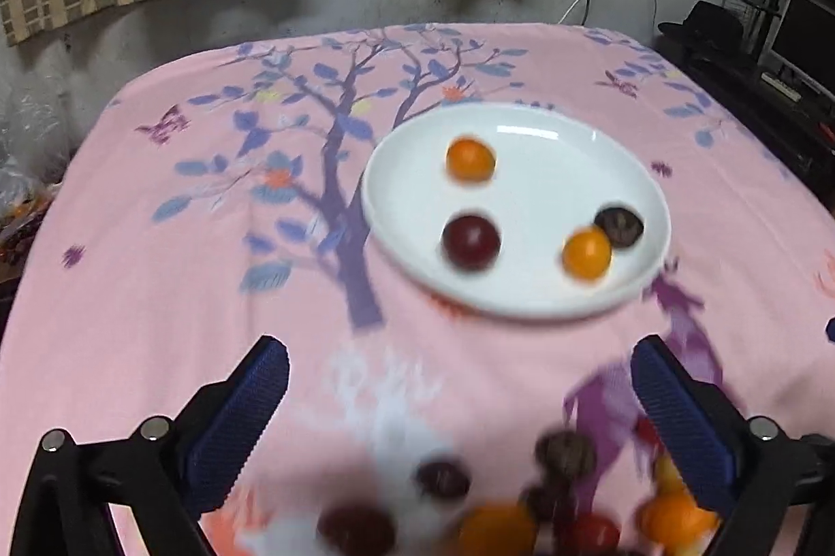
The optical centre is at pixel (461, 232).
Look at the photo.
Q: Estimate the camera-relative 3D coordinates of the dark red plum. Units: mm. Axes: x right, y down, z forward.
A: (9, 11, 279)
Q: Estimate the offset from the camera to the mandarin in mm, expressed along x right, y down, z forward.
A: (11, -55, 350)
